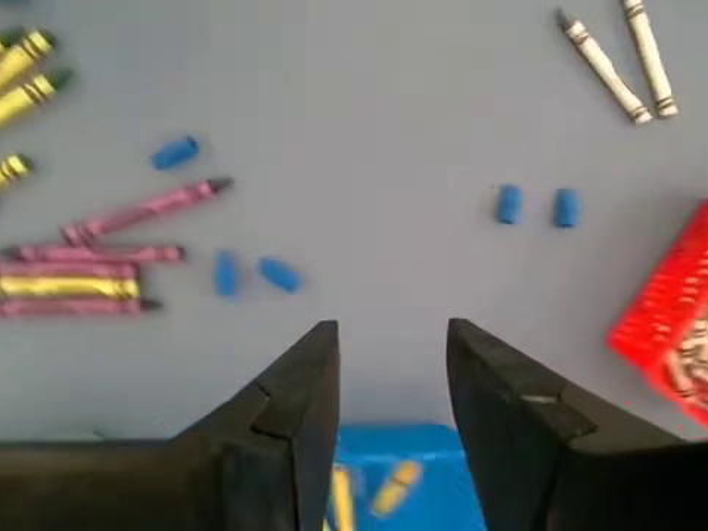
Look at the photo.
Operator: If the robot turned its wrist camera as little as possible so that the pink crayon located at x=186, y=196 ended up dead centre, would it turn left or right?
A. right
B. left
Robot: B
Operator: Shifting the gripper to the camera's left: is that moving closer to the pink crayon?
A. no
B. yes
Robot: B
